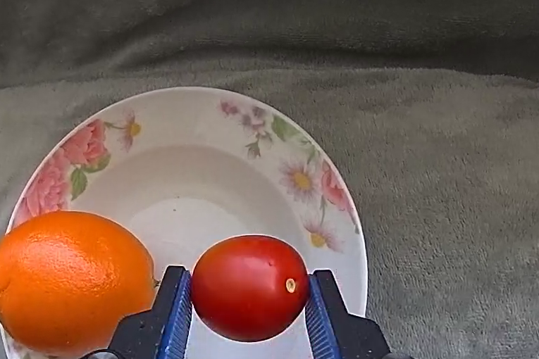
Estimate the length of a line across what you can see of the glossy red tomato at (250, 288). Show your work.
Physical size ≈ 2.9 cm
Endpoints: (250, 235), (250, 341)
Size in the image = 341 − 235 = 106 px
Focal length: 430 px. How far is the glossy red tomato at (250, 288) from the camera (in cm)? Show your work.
Depth = focal length × physical size / size in the image = 430 × 2.9 / 106 = 11.8 cm
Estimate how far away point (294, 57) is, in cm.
23.6
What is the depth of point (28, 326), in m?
0.149
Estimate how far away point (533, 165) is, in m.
0.176
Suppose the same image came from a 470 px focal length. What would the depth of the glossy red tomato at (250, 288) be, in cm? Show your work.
Depth = focal length × physical size / size in the image = 470 × 2.9 / 106 = 12.9 cm
